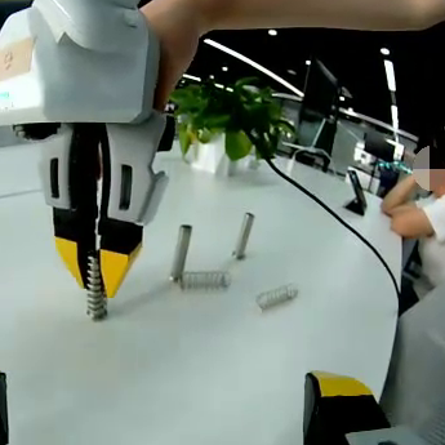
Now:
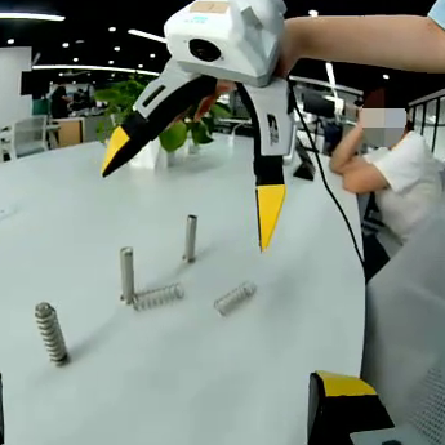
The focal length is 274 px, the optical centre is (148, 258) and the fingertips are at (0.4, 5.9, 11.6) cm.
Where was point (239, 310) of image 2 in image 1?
[278, 309]
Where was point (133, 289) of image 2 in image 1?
[183, 267]
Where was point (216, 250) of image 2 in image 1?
[264, 255]
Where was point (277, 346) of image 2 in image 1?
[308, 348]
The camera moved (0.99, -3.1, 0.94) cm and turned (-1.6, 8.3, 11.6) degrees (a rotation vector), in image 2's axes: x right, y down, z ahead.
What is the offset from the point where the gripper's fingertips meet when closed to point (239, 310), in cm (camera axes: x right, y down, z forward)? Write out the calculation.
In image 1: (278, 309)
Lens distortion: significant, but it mostly cancels in the depth
Corrected for the turn = (278, 309) rotated by (1.6, -8.3, -11.6) degrees = (238, 277)
Parallax in y = 277 - 310 = -33 px
Pixels from centre = 277 - 258 = 19 px
Depth = (focal length * move down - pixels from centre * move ahead) / parallax = (274 * (-3.1) - 19 * 0.94) / (-33) = (-849.4 - 17.86) / (-33) = -867.26 / (-33) = 26.3 cm
Right of the camera ≈ 9.1 cm
Down from the camera ≈ 5.2 cm
From the fingertips = (right, down, depth) - fingertips = (9.1, 5.2, 26.3) - (0.4, 5.9, 11.6) = (8.7, -0.7, 14.7) cm
Would closing now pinch that exact spot? no
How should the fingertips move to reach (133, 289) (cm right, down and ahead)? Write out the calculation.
In image 1: (183, 267)
Lens distortion: small
Corrected for the turn = (183, 267) rotated by (1.6, -8.3, -11.6) degrees = (144, 256)
Parallax in y = 256 - 289 = -33 px
Pixels from centre = 256 - 258 = -2 px
Depth = (focal length * move down - pixels from centre * move ahead) / parallax = (274 * (-3.1) - (-2) * 0.94) / (-33) = (-849.4 - (-1.88)) / (-33) = -847.52 / (-33) = 25.7 cm
Right of the camera = (x - centre x) * depth / focal length = (133 - 148) * 25.7 / 274 = -1.4 cm
Down from the camera = (y - centre y) * depth / focal length = (289 - 258) * 25.7 / 274 = 2.9 cm
From the fingertips = (right, down, depth) - fingertips = (-1.4, 2.9, 25.7) - (0.4, 5.9, 11.6) = (-1.8, -3.0, 14.1) cm
Would closing now pinch that exact spot? no
